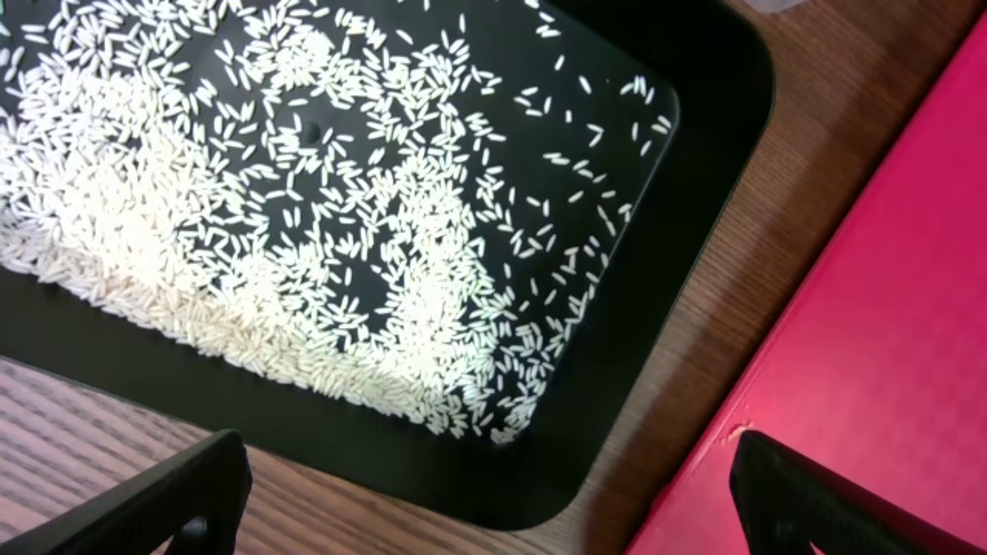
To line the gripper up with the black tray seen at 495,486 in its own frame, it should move 0.1 in right and 3.1 in down.
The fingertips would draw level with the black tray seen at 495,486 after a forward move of 2.5 in.
